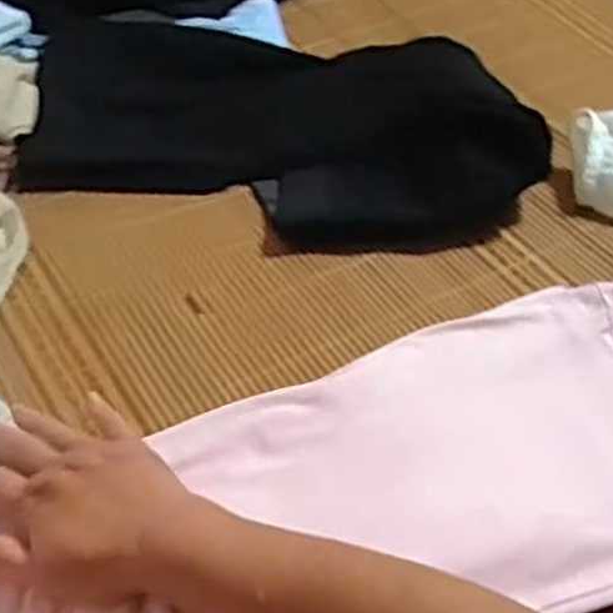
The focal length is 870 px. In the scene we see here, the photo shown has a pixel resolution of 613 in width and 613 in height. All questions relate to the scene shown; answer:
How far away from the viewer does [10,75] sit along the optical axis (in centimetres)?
84.0

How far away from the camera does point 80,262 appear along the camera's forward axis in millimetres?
741

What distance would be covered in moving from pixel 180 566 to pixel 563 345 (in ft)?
1.070

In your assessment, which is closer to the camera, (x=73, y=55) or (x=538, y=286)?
(x=538, y=286)

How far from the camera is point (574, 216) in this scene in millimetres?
768

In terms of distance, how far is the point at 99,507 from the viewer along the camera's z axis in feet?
1.623

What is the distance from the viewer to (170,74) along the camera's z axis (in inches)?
33.92

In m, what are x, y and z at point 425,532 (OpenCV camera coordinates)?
(0.074, 0.142, 0.529)

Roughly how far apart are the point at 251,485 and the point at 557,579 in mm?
205

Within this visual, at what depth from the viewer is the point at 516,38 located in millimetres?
1020

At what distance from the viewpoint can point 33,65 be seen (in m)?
0.926

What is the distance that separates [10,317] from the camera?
697 millimetres

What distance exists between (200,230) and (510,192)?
267mm

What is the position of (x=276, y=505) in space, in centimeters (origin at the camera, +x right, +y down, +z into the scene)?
(-1.9, 12.8, 55.9)

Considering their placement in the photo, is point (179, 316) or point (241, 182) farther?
point (241, 182)

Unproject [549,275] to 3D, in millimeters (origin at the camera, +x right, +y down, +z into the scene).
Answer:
(206, -27, 723)

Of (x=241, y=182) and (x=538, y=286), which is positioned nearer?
(x=538, y=286)

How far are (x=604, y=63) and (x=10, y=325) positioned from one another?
668 mm

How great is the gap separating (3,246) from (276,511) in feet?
1.107

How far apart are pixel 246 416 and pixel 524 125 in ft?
1.149

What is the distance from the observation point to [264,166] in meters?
0.811
